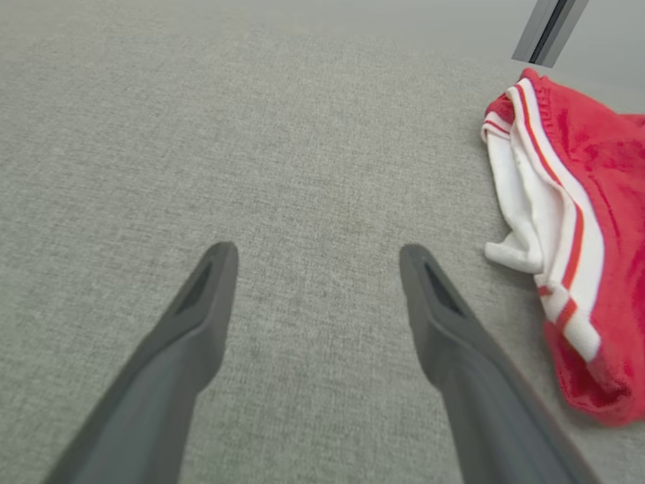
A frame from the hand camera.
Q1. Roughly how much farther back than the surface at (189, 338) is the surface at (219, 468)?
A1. 4.2 cm

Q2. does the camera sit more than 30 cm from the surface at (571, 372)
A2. No

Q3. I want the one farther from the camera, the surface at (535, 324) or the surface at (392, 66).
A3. The surface at (392, 66)

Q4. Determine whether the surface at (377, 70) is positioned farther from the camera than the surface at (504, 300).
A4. Yes

